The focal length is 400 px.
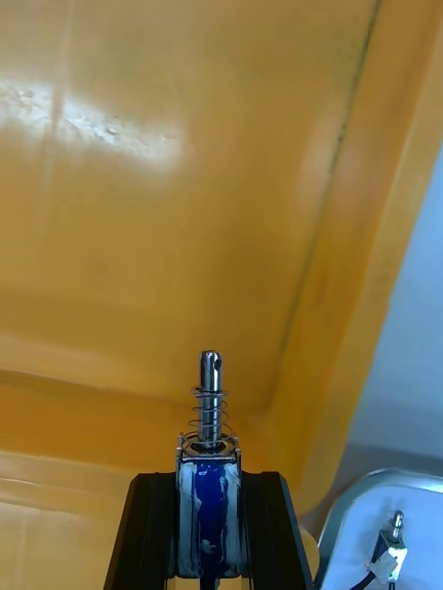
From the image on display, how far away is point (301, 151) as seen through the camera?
0.734 feet

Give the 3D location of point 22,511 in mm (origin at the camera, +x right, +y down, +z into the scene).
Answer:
(-133, 145, 263)

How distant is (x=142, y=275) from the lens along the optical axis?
234 millimetres

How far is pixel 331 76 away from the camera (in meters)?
0.215

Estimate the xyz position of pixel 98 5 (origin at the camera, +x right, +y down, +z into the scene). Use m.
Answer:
(-0.062, -0.146, 0.199)

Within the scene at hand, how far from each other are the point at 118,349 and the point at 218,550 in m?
0.166

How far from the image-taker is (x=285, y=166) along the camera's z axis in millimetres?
225

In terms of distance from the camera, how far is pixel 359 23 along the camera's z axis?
0.210 m

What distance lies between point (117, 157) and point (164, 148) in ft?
0.086

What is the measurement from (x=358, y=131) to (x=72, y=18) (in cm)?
15.6

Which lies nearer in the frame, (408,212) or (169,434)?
(408,212)

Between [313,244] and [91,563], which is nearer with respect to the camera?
[313,244]

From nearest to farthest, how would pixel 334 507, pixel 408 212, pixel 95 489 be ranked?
1. pixel 408 212
2. pixel 95 489
3. pixel 334 507

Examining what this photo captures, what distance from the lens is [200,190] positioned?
0.225 m

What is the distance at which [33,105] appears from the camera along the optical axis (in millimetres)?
208

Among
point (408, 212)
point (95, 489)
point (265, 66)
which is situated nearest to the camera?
point (408, 212)

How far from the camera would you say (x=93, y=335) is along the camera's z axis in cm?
24.0

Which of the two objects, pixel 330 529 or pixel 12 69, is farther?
pixel 330 529

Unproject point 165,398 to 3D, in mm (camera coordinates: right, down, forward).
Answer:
(-35, 65, 253)

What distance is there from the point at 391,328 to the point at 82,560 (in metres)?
0.263

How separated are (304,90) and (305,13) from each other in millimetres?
37

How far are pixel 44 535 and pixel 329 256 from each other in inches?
10.32

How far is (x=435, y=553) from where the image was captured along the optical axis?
0.973 ft
